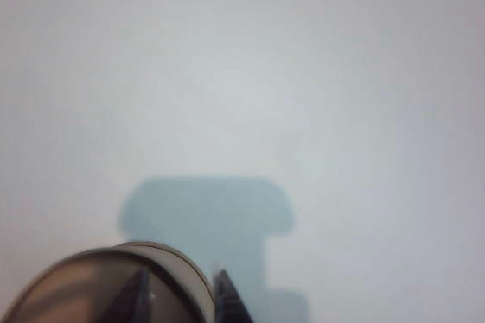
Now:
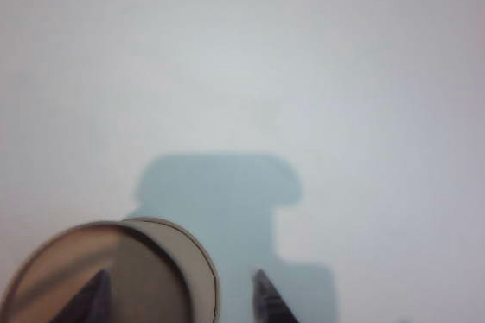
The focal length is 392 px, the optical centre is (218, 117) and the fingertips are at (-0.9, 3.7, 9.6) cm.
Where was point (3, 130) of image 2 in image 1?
[5, 132]
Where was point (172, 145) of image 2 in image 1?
[174, 164]
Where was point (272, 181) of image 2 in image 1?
[270, 210]
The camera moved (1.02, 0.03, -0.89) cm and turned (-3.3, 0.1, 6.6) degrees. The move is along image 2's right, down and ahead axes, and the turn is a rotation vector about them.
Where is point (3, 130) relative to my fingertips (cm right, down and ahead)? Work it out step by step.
Match in image 1: (5, 132)
Lens distortion: small
Corrected for the turn = (5, 132) rotated by (3.3, -0.1, -6.6) degrees = (6, 134)
Disparity in y = 134 − 130 = 4 px, too small to triangulate
Depth by eye ≈ 21.9 cm
Right of the camera = (x − centre x) × depth / focal length = (3 − 218) × 21.9 / 392 = -12.0 cm
Down from the camera = (y − centre y) × depth / focal length = (130 − 117) × 21.9 / 392 = 0.7 cm
From the fingertips = (right, down, depth) − fingertips = (-12.0, 0.7, 21.9) − (-0.9, 3.7, 9.6) = (-11.1, -3.0, 12.3) cm
Between the fingers? no
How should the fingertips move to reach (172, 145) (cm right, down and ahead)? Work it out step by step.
Match in image 1: (174, 164)
Lens distortion: small
Corrected for the turn = (174, 164) rotated by (3.3, -0.1, -6.6) degrees = (178, 146)
Disparity in x = 178 − 172 = 6 px, too small to triangulate
Depth by eye ≈ 22.1 cm
Right of the camera = (x − centre x) × depth / focal length = (172 − 218) × 22.1 / 392 = -2.6 cm
Down from the camera = (y − centre y) × depth / focal length = (145 − 117) × 22.1 / 392 = 1.6 cm
From the fingertips = (right, down, depth) − fingertips = (-2.6, 1.6, 22.1) − (-0.9, 3.7, 9.6) = (-1.7, -2.1, 12.5) cm
Between the fingers? no
